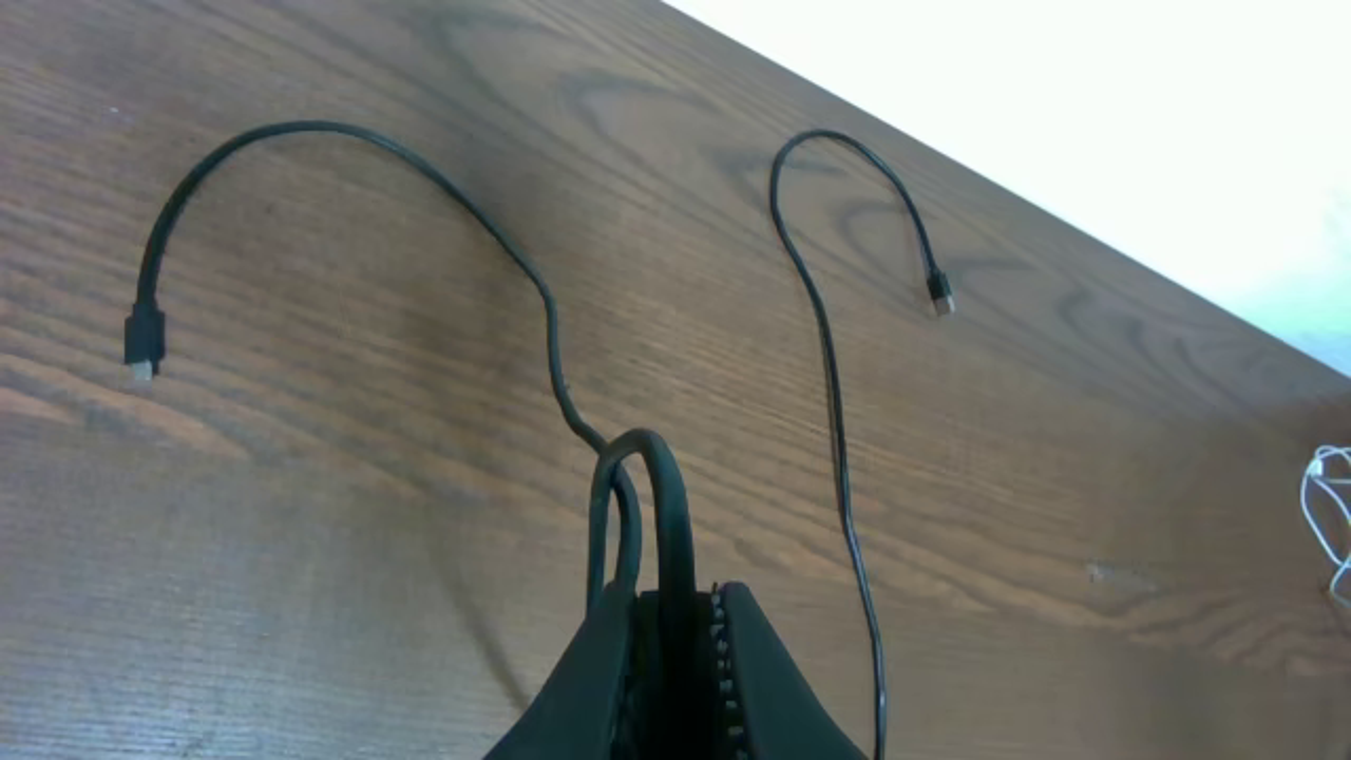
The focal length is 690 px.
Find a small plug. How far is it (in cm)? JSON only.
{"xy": [142, 330], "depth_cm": 28.2}
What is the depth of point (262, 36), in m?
0.336
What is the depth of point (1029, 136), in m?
0.532
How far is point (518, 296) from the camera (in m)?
0.363
